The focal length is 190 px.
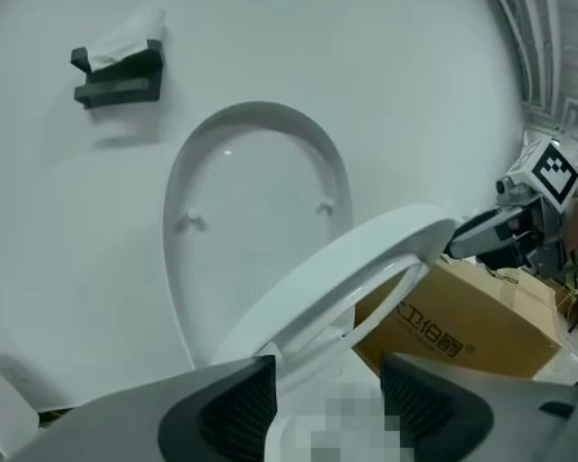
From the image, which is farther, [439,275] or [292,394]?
[439,275]

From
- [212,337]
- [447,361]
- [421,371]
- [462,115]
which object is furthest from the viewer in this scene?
[462,115]

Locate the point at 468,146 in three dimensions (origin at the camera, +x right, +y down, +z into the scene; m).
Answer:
(1.185, -0.648, 0.963)

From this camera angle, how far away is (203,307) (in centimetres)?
32.7

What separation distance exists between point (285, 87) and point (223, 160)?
1.065 feet

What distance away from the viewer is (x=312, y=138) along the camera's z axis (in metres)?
0.369

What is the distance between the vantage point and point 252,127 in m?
0.318

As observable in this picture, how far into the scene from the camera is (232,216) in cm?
33.4

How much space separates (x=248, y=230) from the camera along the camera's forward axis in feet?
1.160

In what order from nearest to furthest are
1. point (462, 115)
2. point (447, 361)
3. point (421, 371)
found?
1. point (421, 371)
2. point (447, 361)
3. point (462, 115)

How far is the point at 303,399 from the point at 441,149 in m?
1.272

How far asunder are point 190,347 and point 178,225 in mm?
210

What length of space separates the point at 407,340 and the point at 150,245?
0.972 meters

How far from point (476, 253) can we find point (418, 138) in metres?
0.821

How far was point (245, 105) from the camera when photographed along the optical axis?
27.8 cm

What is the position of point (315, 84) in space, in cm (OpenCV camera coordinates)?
(5.7, -41.7, 49.8)

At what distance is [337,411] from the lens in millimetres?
331

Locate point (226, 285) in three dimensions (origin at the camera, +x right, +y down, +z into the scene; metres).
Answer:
(-0.116, 0.097, 0.347)

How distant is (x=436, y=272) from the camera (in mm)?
539

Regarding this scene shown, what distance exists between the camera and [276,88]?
0.467m

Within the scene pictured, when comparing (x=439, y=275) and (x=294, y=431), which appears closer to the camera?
(x=294, y=431)

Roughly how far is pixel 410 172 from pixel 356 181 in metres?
0.354

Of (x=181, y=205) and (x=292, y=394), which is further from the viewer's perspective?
(x=292, y=394)
